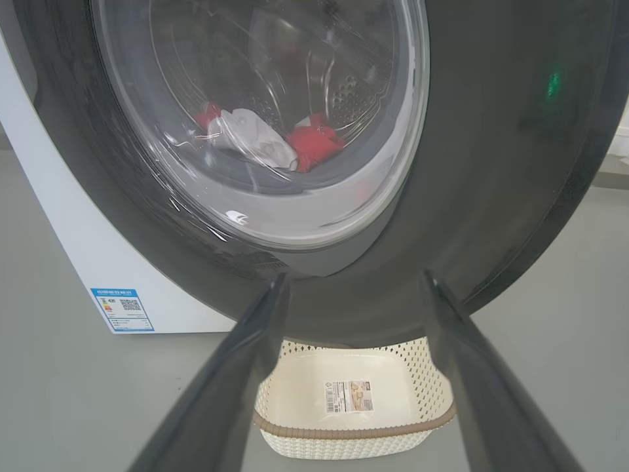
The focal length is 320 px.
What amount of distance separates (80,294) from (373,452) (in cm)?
65.8

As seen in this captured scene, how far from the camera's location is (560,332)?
2.128 feet

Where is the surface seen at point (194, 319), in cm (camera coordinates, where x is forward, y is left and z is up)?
(58.4, 21.0, -14.9)

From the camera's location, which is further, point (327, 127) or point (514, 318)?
point (514, 318)

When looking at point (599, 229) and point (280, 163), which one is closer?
point (280, 163)

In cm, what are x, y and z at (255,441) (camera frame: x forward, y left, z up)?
(46.3, 8.6, -30.3)

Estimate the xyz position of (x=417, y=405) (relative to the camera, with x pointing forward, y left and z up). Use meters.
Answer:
(0.504, -0.172, -0.286)

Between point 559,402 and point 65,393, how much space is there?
860 mm

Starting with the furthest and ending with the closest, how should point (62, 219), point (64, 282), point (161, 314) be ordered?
point (64, 282) > point (161, 314) > point (62, 219)

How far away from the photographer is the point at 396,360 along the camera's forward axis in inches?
22.89

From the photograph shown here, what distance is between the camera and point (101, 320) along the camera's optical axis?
0.655 meters

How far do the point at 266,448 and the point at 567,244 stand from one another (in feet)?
3.448

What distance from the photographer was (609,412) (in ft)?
1.638

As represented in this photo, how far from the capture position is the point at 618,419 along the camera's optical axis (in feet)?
1.606

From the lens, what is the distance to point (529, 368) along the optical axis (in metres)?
0.575

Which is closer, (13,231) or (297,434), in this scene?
(297,434)

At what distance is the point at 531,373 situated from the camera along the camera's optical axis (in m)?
0.568

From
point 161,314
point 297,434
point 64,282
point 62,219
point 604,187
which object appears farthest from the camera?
point 604,187

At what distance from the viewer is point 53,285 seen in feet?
2.366

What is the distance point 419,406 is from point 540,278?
1.839ft

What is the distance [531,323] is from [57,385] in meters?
0.931

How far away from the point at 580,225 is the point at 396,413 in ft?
3.399

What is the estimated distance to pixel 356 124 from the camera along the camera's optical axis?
1.442ft
